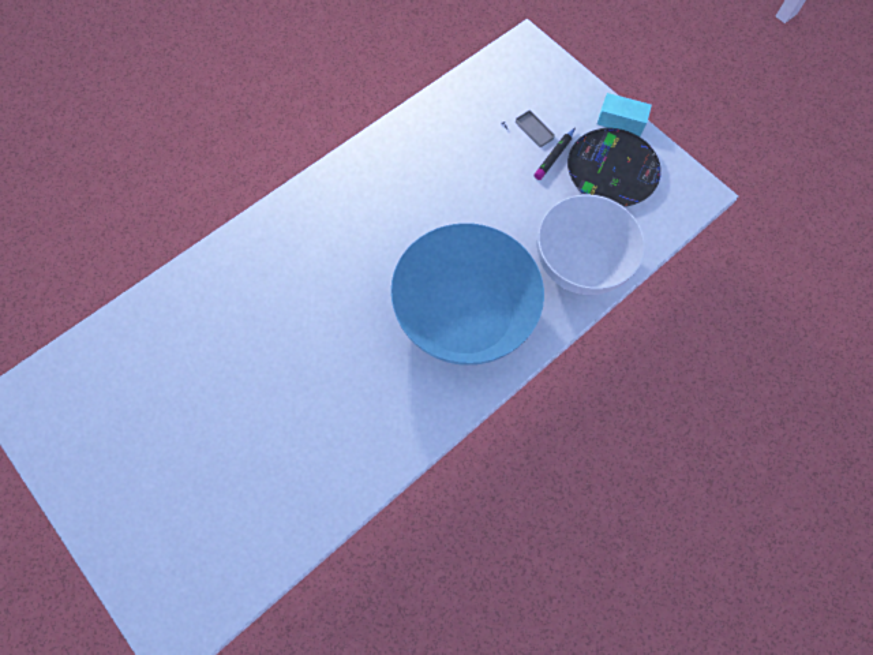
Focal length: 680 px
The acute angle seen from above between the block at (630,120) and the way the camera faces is 74 degrees.
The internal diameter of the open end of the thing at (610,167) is 7.0 in.
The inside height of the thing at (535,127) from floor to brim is 0.3 in.
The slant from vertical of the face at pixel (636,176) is 90 degrees.
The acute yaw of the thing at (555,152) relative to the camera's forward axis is 32 degrees.
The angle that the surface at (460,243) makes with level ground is 60 degrees.
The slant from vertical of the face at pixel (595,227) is 39 degrees.
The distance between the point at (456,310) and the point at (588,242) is 11.2 in.
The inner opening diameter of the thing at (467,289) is 9.9 in.
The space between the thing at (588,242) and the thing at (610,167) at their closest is 2.1 in.
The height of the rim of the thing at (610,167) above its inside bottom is 0.5 in.
